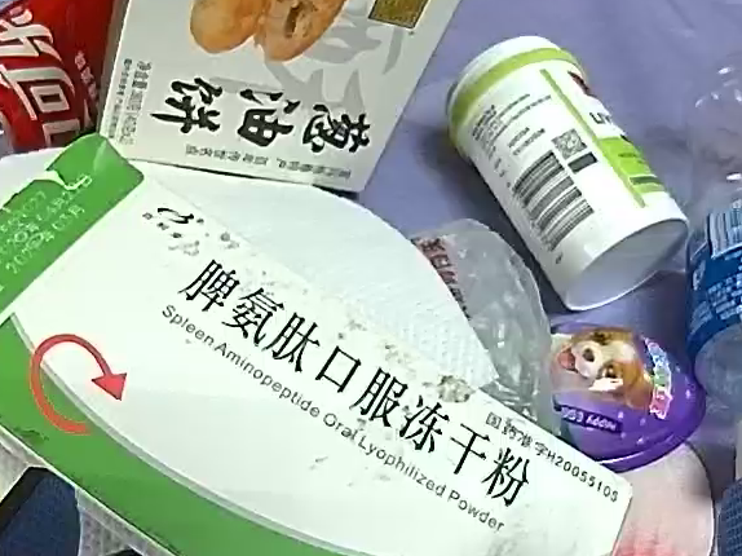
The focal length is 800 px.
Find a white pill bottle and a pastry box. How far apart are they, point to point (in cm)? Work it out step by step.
White pill bottle: pixel (559, 172), depth: about 25.0 cm
Pastry box: pixel (273, 17), depth: about 22.3 cm
Gap across the image: about 9.8 cm
Depth gap = 25.0 - 22.3 = 2.7 cm
Straight-line distance = sqrt(gap across the image^2 + depth gap^2) = sqrt(9.8^2 + 2.7^2) = 10.2 cm
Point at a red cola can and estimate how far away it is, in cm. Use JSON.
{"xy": [27, 57], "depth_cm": 25.2}
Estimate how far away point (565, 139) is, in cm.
25.3
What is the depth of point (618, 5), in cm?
37.8
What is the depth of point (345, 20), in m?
0.228
